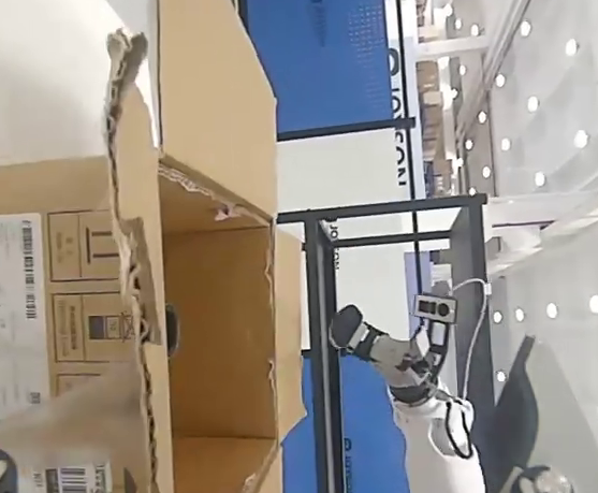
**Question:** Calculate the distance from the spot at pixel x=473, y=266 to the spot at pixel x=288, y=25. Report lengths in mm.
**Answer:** 2908mm.

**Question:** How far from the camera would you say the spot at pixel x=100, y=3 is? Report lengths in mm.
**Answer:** 537mm.

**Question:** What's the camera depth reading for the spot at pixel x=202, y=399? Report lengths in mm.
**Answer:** 533mm.

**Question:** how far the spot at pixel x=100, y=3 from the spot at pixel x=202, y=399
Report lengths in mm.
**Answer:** 417mm.

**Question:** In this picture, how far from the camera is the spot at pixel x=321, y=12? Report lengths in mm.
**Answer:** 3510mm.

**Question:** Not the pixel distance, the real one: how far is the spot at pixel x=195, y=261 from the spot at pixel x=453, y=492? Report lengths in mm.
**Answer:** 450mm.

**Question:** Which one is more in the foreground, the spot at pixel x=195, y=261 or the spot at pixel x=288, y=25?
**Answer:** The spot at pixel x=195, y=261.

